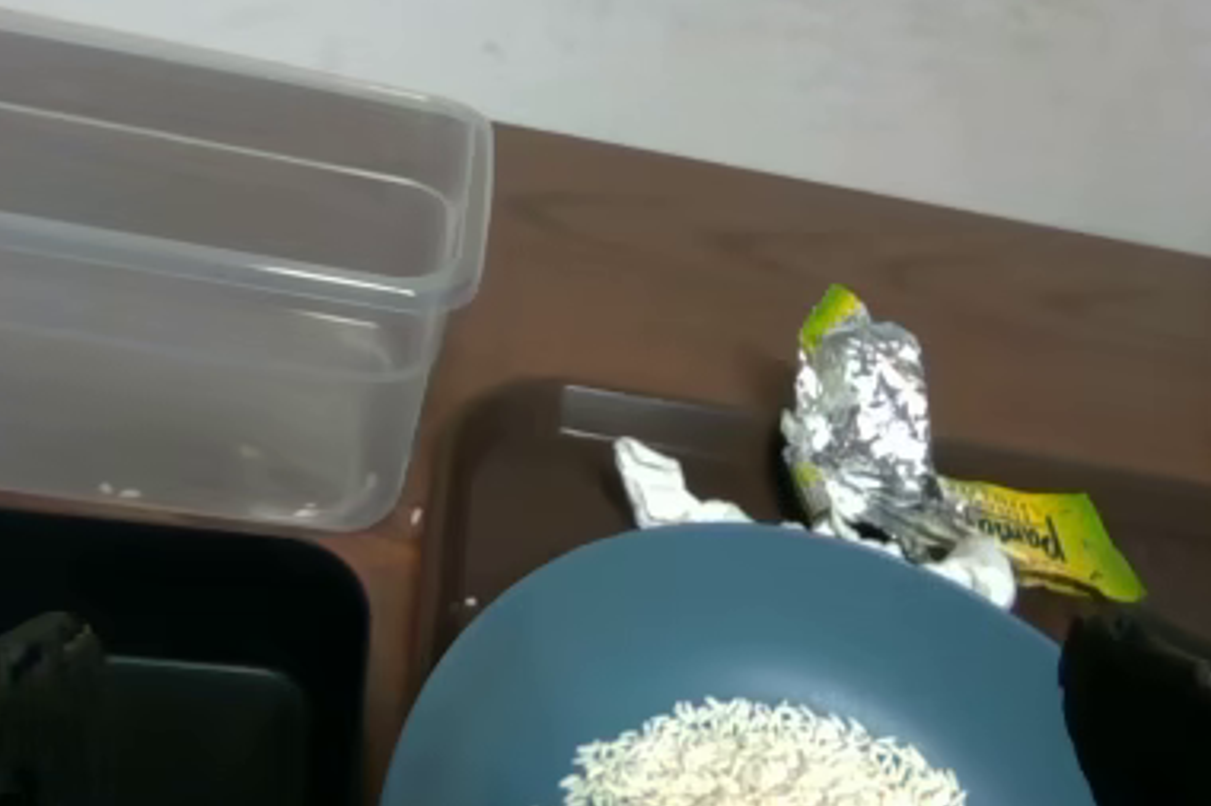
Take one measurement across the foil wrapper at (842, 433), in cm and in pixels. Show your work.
Physical size ≈ 5.3 cm
Endpoints: (788, 450), (928, 408)
Size in pixels = √((928 − 788)² + (450 − 408)²) = 146 px
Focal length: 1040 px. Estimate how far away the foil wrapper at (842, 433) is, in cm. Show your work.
Distance from the camera = focal length × physical size / size in pixels = 1040 × 5.3 / 146 = 37.8 cm
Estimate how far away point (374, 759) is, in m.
0.257
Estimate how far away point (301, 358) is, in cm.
28.0
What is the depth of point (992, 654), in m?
0.281
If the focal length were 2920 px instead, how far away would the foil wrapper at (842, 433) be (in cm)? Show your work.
Distance from the camera = focal length × physical size / size in pixels = 2920 × 5.3 / 146 = 106.0 cm
